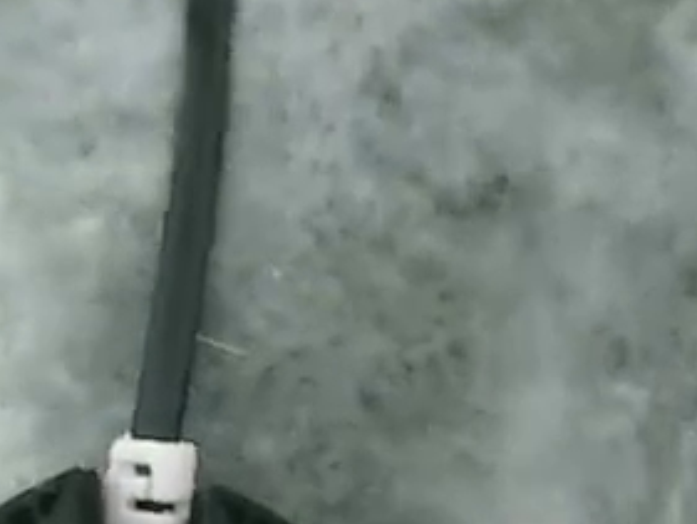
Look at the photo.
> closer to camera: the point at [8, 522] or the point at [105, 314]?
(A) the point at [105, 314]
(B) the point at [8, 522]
B
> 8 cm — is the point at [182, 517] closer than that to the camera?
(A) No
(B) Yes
A
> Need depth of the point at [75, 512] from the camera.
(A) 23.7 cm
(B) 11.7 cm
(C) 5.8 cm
B
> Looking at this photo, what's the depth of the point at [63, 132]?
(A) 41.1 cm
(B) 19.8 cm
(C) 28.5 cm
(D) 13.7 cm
D
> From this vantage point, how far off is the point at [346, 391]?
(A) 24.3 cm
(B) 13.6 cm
B
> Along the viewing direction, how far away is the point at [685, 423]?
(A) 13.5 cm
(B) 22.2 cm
A
